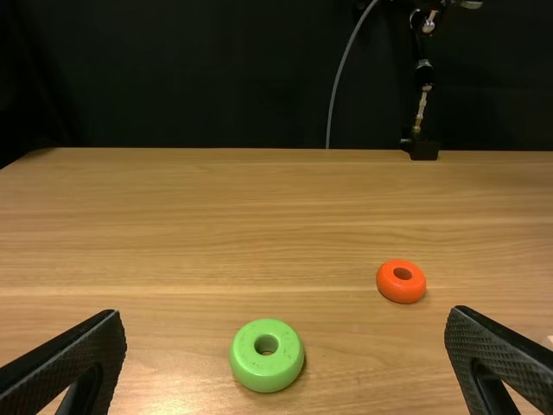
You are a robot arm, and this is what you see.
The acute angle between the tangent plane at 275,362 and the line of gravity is 87°.
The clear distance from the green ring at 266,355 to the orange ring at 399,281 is 3.8in.
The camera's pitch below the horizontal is 31°.
